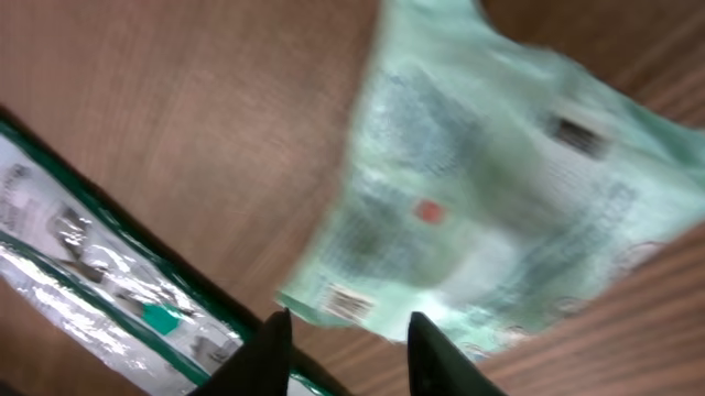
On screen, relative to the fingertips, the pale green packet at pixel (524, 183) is higher.
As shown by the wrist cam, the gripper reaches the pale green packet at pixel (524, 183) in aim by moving up.
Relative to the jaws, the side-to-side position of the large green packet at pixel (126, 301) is 12.7 cm to the left.
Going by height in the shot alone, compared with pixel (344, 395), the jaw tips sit higher.
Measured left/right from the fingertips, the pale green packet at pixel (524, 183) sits 4.4 cm to the right.
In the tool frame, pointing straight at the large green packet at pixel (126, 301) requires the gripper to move down.
